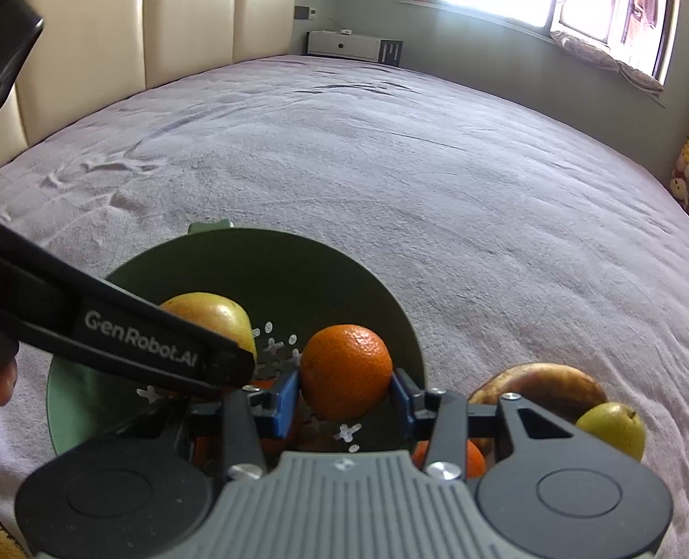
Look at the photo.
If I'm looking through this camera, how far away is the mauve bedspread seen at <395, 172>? approx. 47.1 cm
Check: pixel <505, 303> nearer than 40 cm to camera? yes
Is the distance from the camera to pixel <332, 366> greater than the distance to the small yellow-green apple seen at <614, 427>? no
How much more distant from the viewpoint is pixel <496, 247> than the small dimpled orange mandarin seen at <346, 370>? approx. 23.4 cm
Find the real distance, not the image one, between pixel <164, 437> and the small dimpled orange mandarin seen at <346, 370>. approx. 7.5 cm
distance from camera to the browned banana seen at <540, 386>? approx. 19.6 cm
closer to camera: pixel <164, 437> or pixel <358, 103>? pixel <164, 437>
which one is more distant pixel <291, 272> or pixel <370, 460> pixel <291, 272>
